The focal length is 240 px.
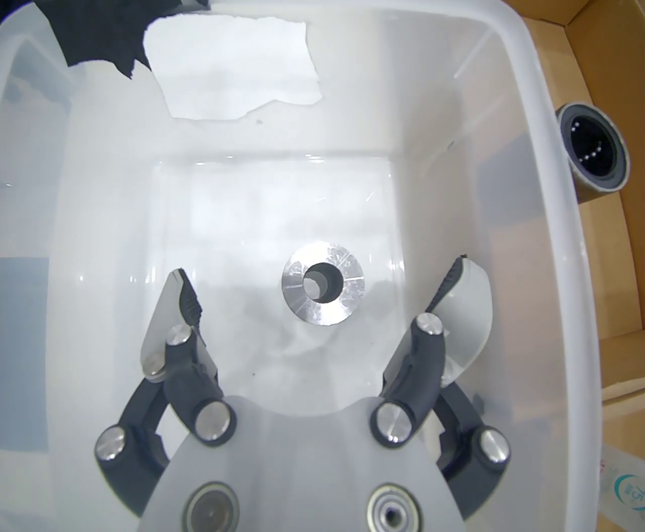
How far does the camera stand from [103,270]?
14.2 cm

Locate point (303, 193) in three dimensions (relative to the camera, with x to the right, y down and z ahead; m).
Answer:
(-0.010, -0.043, 0.168)

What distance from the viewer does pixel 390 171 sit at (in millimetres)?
173

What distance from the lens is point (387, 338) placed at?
6.25 inches

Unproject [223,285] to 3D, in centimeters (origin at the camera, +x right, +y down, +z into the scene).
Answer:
(-6.0, 2.0, 15.6)

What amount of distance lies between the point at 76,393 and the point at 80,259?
80mm

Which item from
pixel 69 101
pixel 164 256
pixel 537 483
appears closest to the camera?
pixel 537 483

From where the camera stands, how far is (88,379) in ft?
0.438

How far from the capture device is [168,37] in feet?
0.286

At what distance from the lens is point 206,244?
15.9 cm

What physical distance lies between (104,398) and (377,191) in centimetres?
21.8

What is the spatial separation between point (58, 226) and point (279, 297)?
0.433 feet

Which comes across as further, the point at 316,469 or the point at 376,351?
the point at 376,351

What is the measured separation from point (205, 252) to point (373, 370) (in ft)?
0.440

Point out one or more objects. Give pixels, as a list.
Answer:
- metal ring (347, 290)
- black sleeve (594, 151)
- clear bin (549, 165)

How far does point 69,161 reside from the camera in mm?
109

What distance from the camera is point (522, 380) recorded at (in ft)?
0.268

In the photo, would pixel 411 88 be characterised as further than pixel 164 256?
No
